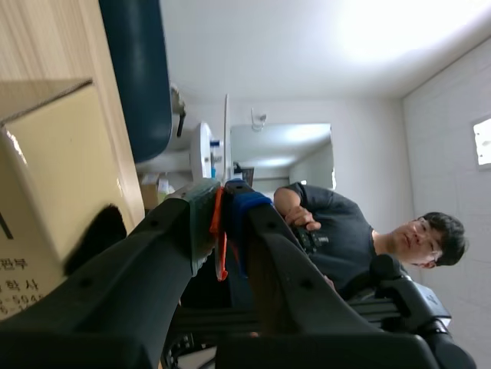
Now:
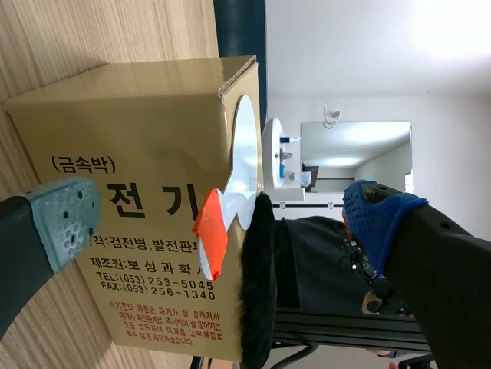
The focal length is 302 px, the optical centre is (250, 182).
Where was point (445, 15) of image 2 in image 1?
[348, 28]
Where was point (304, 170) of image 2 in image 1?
[237, 172]
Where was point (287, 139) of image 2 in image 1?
[217, 143]
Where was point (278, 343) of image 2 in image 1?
[203, 345]
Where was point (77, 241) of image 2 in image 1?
out of view
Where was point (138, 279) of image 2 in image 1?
out of view
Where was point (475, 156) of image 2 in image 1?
[385, 152]
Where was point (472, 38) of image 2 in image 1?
[372, 49]
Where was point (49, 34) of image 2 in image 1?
out of view
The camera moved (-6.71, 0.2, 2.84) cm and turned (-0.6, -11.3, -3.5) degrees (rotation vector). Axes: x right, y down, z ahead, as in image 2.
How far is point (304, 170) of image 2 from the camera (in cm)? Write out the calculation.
Same point in image 1: (237, 172)
Lens distortion: small
With the camera's turn undone = (237, 172) rotated by (0.6, 11.3, 3.5) degrees = (298, 170)
Shift in x = 298 - 304 = -6 px, too small to triangulate
Estimated depth: about 287.4 cm
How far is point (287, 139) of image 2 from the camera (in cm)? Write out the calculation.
Same point in image 1: (217, 143)
Lens distortion: small
With the camera's turn undone = (217, 143) rotated by (0.6, 11.3, 3.5) degrees = (279, 140)
Shift in x = 279 - 287 = -8 px, too small to triangulate
Estimated depth: about 272.7 cm
